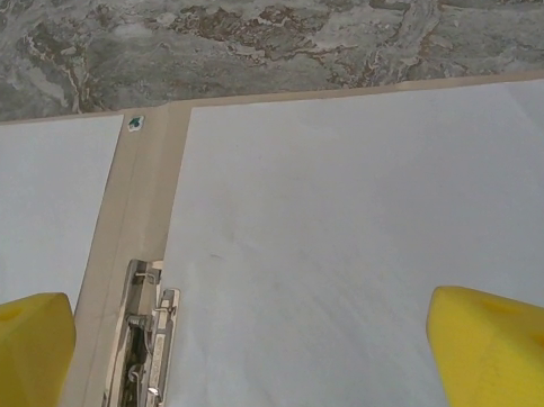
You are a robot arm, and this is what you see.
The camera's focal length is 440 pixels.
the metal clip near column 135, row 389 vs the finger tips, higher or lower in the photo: lower
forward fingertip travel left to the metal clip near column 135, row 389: 8.0cm
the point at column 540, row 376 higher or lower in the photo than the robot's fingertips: lower
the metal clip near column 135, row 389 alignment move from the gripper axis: 5.7cm to the left, then 13.7cm down
